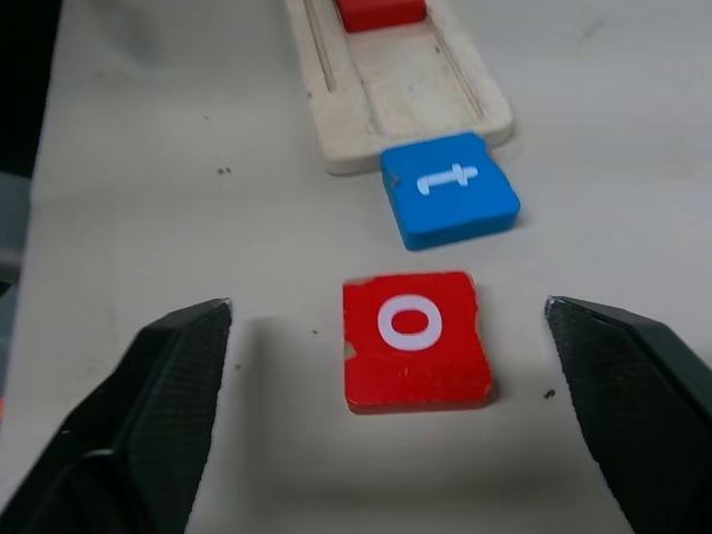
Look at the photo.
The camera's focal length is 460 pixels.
distance from camera to the surface at (560, 314) (millimetres):
94
sensor-to-surface at (108, 322) distance (millimetres):
116
Euclidean the surface at (499, 245)–the surface at (361, 63) (millimetres):
88
measured depth of the surface at (296, 344) (millimetres):
109
distance from the surface at (447, 365) to the surface at (560, 314) (millimetres):
25
measured depth of the surface at (447, 365) (millimetres):
100
